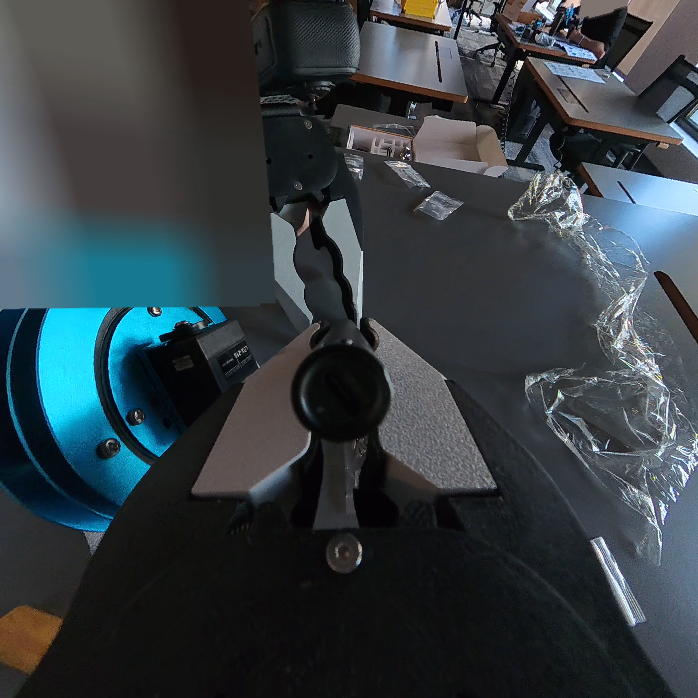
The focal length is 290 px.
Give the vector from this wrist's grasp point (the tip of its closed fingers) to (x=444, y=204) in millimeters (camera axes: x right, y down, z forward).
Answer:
(122, -170, 216)

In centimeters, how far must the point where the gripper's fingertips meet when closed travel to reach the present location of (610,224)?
45.8

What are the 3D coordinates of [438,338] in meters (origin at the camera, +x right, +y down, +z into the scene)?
(0.079, -0.009, 0.261)

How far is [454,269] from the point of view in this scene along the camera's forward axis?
12.28 inches

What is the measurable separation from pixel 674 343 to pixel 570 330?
0.360ft

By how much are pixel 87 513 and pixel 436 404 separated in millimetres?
127

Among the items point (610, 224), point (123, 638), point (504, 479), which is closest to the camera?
point (123, 638)

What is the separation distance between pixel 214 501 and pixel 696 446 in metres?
0.342

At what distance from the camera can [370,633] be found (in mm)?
42

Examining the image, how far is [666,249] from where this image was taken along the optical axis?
1.258 ft

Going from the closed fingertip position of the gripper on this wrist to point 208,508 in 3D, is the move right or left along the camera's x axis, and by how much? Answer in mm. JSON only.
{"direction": "left", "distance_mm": 27}

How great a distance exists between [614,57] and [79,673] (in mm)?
5109

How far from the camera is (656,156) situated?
10.860 ft

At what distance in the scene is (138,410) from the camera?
111mm

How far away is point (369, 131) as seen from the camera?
4.253 ft

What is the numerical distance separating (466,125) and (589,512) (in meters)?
1.557

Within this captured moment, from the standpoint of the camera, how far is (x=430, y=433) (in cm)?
7.7

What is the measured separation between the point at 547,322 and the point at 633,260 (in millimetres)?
151

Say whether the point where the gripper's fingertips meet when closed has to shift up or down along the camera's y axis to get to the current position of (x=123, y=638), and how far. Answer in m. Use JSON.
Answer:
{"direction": "down", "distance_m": 0.054}

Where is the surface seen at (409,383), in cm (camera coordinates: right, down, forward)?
(1.9, 1.1, 9.4)

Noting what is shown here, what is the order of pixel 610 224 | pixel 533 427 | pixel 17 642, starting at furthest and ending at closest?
pixel 610 224
pixel 533 427
pixel 17 642

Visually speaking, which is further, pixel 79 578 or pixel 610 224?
pixel 610 224

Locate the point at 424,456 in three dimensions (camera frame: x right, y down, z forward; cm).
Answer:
(1.8, 2.6, 7.1)

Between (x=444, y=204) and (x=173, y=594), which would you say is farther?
(x=444, y=204)

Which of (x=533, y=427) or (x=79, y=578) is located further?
(x=533, y=427)

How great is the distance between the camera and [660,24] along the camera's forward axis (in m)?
3.563

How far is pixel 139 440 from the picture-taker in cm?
11.0
